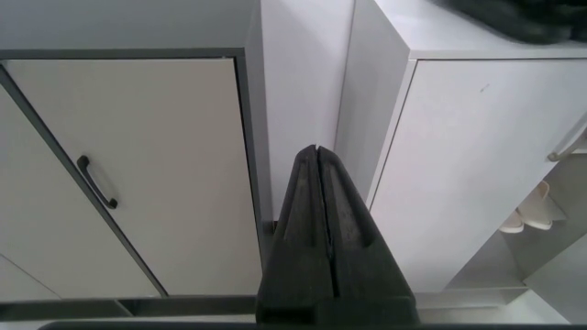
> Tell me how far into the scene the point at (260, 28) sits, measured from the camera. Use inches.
20.4
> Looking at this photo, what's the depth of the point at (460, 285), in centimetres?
77.2
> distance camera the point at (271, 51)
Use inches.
23.3
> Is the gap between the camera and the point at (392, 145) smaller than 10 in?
No
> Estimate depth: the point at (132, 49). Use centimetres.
30.4
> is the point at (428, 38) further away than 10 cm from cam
Yes
